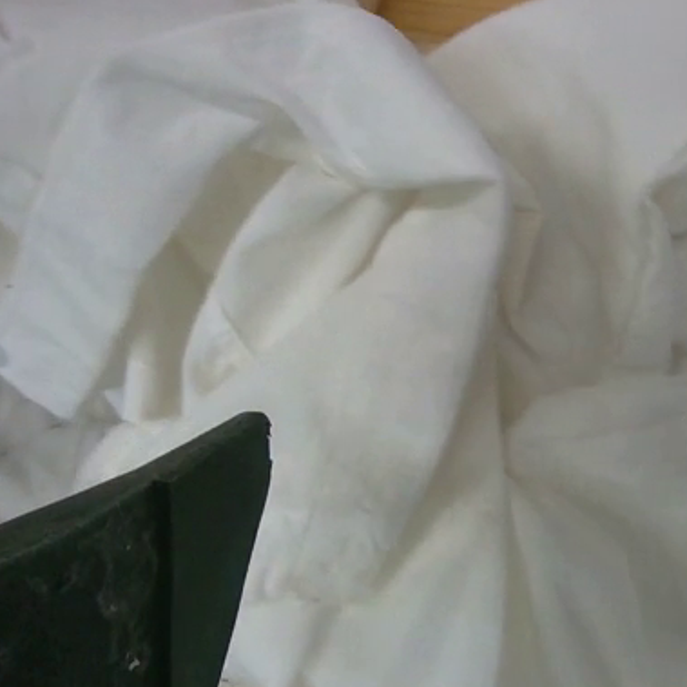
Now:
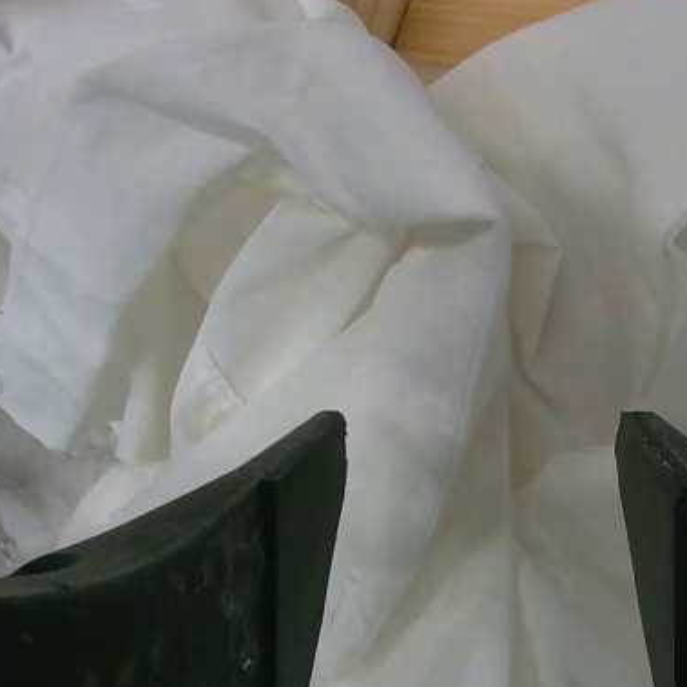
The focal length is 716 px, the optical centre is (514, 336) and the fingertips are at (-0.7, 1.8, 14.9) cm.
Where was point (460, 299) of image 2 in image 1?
[461, 251]
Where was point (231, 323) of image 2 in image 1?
[241, 281]
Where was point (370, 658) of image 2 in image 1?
[378, 581]
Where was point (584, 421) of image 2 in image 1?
[564, 366]
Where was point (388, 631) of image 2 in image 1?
[395, 555]
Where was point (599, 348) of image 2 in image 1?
[577, 300]
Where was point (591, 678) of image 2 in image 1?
[576, 590]
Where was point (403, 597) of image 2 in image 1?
[407, 524]
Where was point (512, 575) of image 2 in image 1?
[504, 502]
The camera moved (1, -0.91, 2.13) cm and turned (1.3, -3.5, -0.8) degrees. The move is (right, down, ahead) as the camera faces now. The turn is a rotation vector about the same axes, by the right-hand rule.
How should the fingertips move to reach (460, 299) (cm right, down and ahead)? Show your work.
In image 1: (461, 251)
Lens distortion: small
Corrected for the turn = (461, 251) rotated by (-1.3, 3.5, 0.8) degrees = (506, 267)
Parallax in x = 506 - 460 = 46 px
Pixels from centre = 506 - 514 = -8 px
Depth = (focal length * move right - pixels from centre * move ahead) / parallax = (716 * 1 - (-8) * 2.13) / 46 = (716 - (-17.04)) / 46 = 733.04 / 46 = 15.9 cm
Right of the camera = (x - centre x) * depth / focal length = (460 - 514) * 15.9 / 716 = -1.2 cm
Down from the camera = (y - centre y) * depth / focal length = (299 - 336) * 15.9 / 716 = -0.8 cm
Offset = (right, down, depth) - fingertips = (-1.2, -0.8, 15.9) - (-0.7, 1.8, 14.9) = (-0.5, -2.6, 1.0) cm
Between the fingers? no
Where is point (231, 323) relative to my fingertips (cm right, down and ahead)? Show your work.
In image 1: (241, 281)
Lens distortion: small
Corrected for the turn = (241, 281) rotated by (-1.3, 3.5, 0.8) degrees = (291, 295)
Parallax in x = 291 - 231 = 60 px
Pixels from centre = 291 - 514 = -223 px
Depth = (focal length * move right - pixels from centre * move ahead) / parallax = (716 * 1 - (-223) * 2.13) / 60 = (716 - (-474.99)) / 60 = 1190.99 / 60 = 19.8 cm
Right of the camera = (x - centre x) * depth / focal length = (231 - 514) * 19.8 / 716 = -7.8 cm
Down from the camera = (y - centre y) * depth / focal length = (323 - 336) * 19.8 / 716 = -0.4 cm
Offset = (right, down, depth) - fingertips = (-7.8, -0.4, 19.8) - (-0.7, 1.8, 14.9) = (-7.1, -2.2, 4.9) cm
Between the fingers? no
